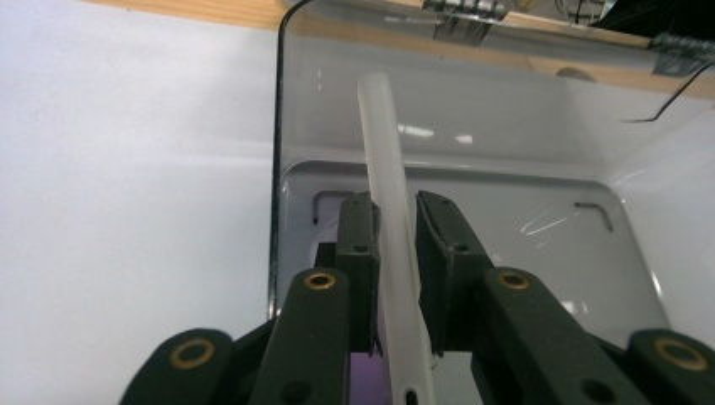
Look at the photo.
Between point (493,275) and point (107,213), how far is it? Give it in millimetres. Leave out the unit. -> 168
In this picture, how far from the camera is point (107,213)? Give it in millimetres. Leave out the unit. -> 165
Which of these two is further from the camera: point (493,275), point (102,321)? -> point (102,321)
